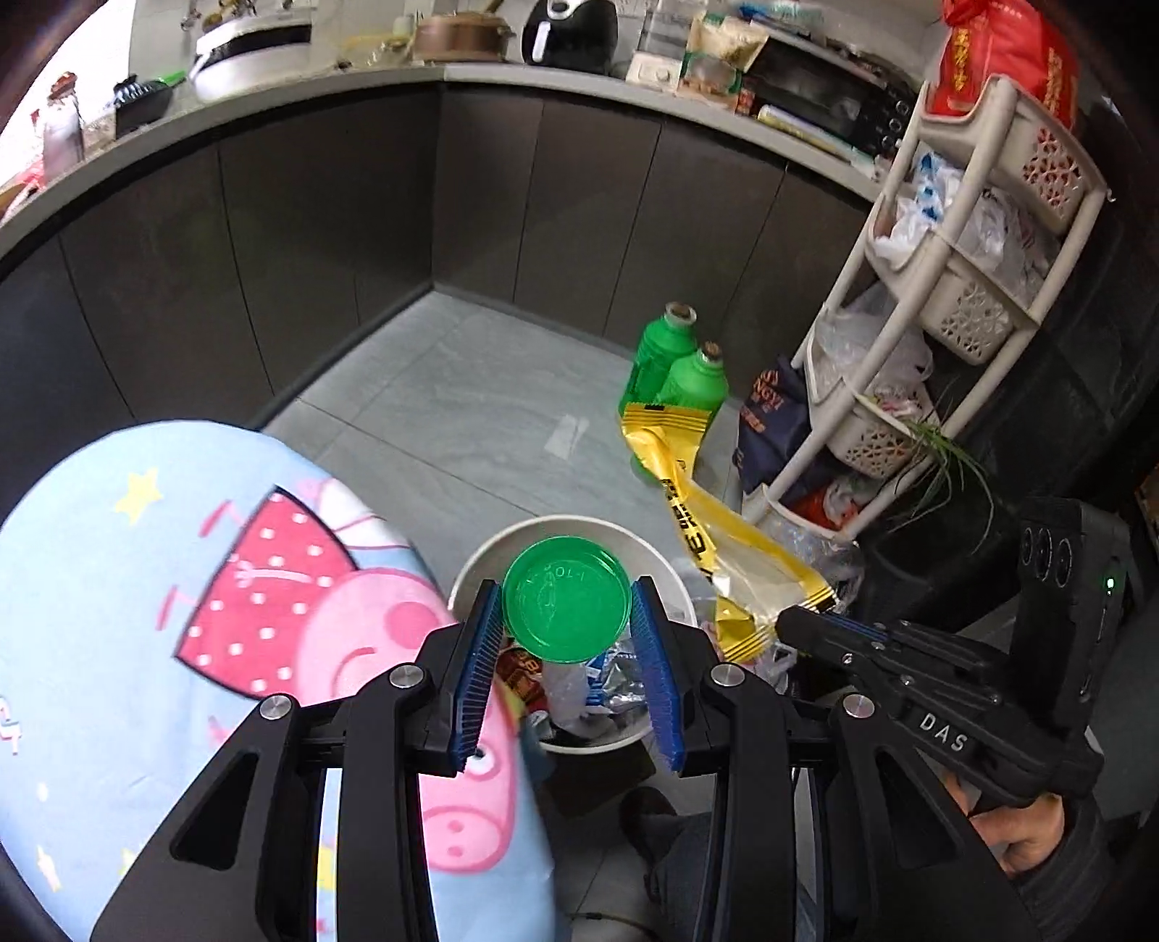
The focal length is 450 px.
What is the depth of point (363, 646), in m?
0.195
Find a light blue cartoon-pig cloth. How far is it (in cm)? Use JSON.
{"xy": [239, 600], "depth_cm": 19.2}
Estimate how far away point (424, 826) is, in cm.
15.0
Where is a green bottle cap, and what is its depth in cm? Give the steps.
Position in the image: (565, 590)
Edges: (566, 536), (566, 663)
Size in pixels = 663 - 536 = 127 px
Real size ≈ 3.9 cm
Distance = focal length × real size / size in pixels = 450 × 3.9 / 127 = 13.8 cm
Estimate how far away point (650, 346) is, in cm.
92.7
